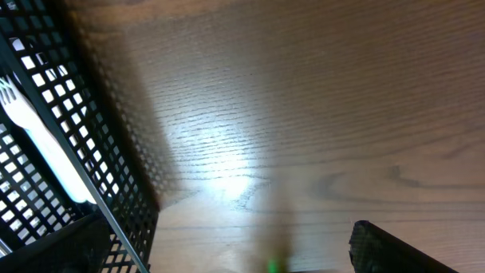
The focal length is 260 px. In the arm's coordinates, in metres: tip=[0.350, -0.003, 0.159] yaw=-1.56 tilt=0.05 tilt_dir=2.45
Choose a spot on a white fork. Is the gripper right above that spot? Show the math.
White fork: pixel (19, 110)
Going straight down, the gripper lands at: (234, 97)
Offset right in the picture ~ -0.209 m
Offset up in the picture ~ -0.012 m
Picture right, in the arm's axes = (cos(yaw), sin(yaw)) = (cos(-1.56), sin(-1.56)) = (0.011, -1.000)
Picture up, in the arm's axes = (-sin(yaw), cos(yaw)) = (1.000, 0.011)
Move = offset right * picture right + offset up * picture up = -0.209 * (0.011, -1.000) + (-0.012) * (1.000, 0.011) = (-0.014, 0.209) m
Target = tip + move = (0.350, -0.003) + (-0.014, 0.209) = (0.336, 0.206) m
Distance to move = sqrt((-0.014)**2 + 0.209**2) = 0.209 m
Lined up (within 0.02 m)? 0.209 >= 0.02, so no
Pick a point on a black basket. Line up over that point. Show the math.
Black basket: pixel (26, 47)
Going straight down, the gripper lands at: (234, 97)
Offset right in the picture ~ -0.141 m
Offset up in the picture ~ 0.053 m
Picture right, in the arm's axes = (cos(yaw), sin(yaw)) = (cos(-1.56), sin(-1.56)) = (0.011, -1.000)
Picture up, in the arm's axes = (-sin(yaw), cos(yaw)) = (1.000, 0.011)
Move = offset right * picture right + offset up * picture up = -0.141 * (0.011, -1.000) + 0.053 * (1.000, 0.011) = (0.051, 0.142) m
Target = tip + move = (0.350, -0.003) + (0.051, 0.142) = (0.401, 0.139) m
Distance to move = sqrt(0.051**2 + 0.142**2) = 0.151 m
Already lined up (within 0.02 m)? 0.151 >= 0.02, so no
